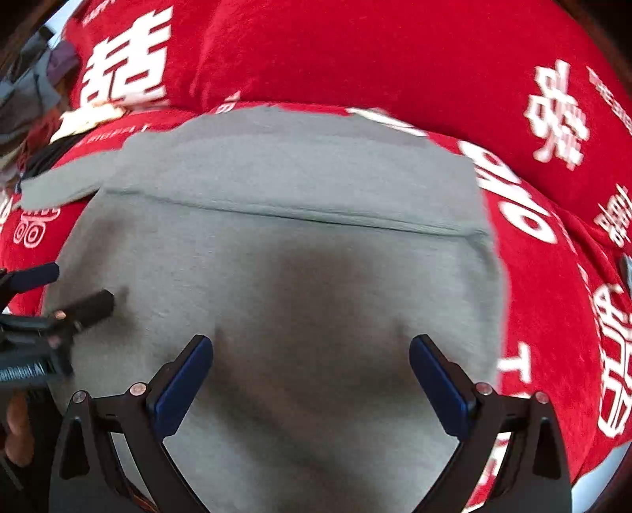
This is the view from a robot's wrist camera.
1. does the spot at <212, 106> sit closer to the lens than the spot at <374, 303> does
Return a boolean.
False
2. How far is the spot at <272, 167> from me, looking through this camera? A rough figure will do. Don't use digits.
Two hundred nine millimetres.
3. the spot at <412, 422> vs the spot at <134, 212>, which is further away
The spot at <134, 212>.
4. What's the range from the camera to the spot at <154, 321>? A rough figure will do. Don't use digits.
One hundred thirty-six millimetres.
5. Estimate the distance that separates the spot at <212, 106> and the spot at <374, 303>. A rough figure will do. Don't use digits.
Four hundred seventy millimetres.
